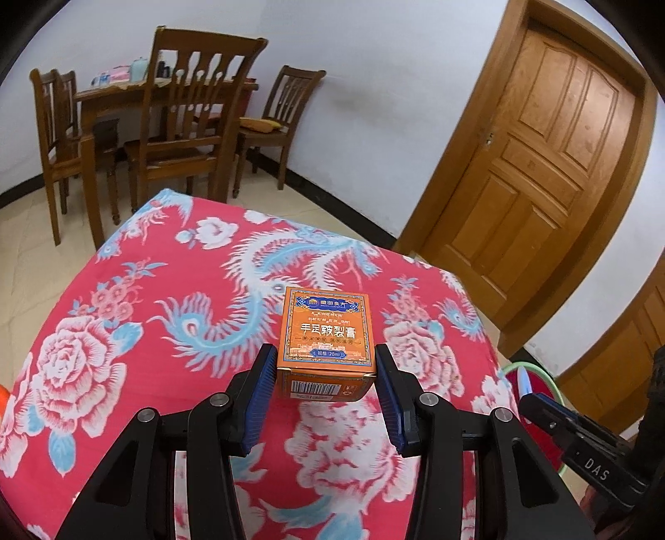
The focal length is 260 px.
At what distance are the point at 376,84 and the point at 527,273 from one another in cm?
141.7

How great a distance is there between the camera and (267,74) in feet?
4.86

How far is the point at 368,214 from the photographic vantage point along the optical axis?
5.034ft

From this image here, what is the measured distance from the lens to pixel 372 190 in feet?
4.77

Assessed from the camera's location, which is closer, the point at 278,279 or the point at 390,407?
the point at 390,407

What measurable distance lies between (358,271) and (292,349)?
25.9 centimetres

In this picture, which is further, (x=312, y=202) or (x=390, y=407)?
(x=312, y=202)

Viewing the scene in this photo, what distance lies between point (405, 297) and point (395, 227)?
1191mm

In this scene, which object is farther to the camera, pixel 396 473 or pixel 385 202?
pixel 385 202

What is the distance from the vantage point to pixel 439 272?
17.41 inches

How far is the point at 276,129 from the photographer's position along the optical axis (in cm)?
149.2

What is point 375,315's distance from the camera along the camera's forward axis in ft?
0.99

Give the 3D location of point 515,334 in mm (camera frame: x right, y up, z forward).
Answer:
(1070, -284, 1154)

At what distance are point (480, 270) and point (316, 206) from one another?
1176 mm

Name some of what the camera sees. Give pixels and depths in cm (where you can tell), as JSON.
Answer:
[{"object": "orange box", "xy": [326, 332], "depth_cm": 11.7}, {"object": "red flowered tablecloth", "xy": [125, 332], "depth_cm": 17.7}, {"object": "wooden door", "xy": [540, 166]}]

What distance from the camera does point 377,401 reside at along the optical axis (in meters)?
0.22

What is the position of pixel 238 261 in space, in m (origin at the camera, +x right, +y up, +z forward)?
(-0.105, 0.028, 0.293)

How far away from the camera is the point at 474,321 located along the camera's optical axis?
36.3 cm
